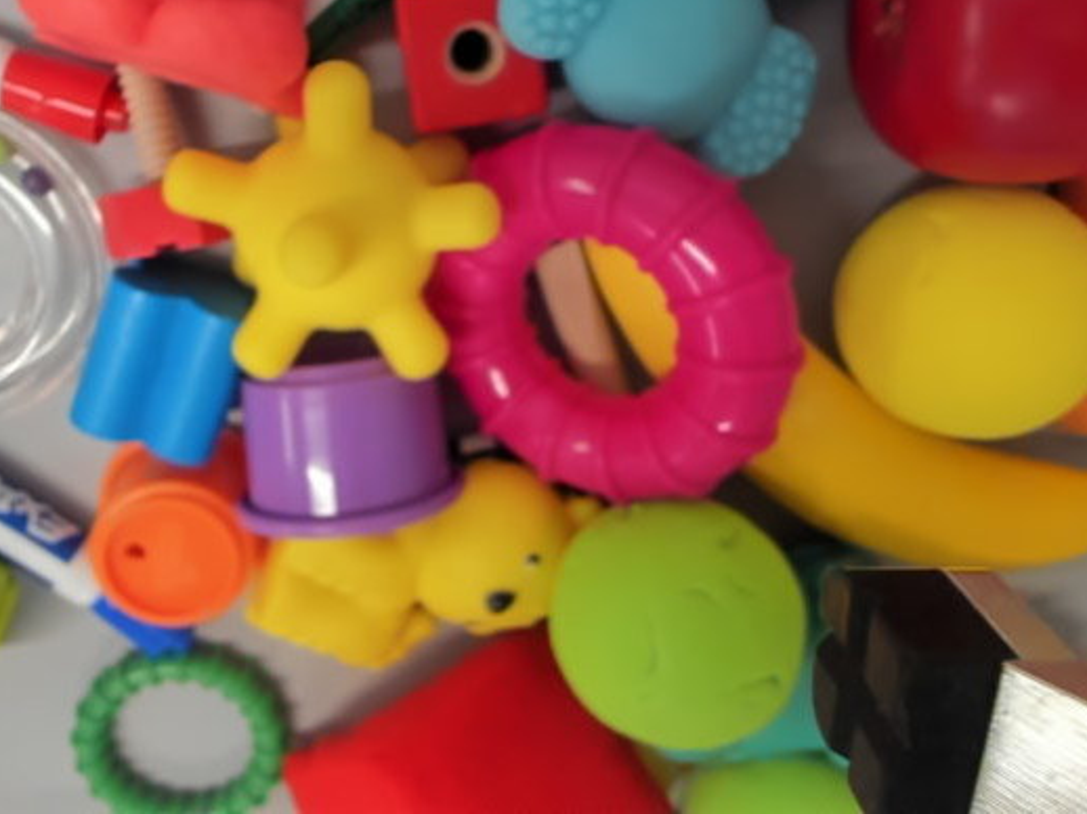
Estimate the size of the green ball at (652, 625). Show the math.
Actual size ≈ 5.9 cm
Endpoints: (550, 625), (804, 625)
Size in the image = 804 - 550 = 254 px
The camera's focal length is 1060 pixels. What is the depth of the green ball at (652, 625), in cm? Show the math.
Depth = focal length * actual size / size in the image = 1060 * 5.9 / 254 = 24.6 cm
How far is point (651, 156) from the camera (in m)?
0.227
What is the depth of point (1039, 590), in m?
0.315
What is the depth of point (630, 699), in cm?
24.3
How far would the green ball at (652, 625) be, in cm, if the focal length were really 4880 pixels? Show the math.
Depth = focal length * actual size / size in the image = 4880 * 5.9 / 254 = 113.4 cm
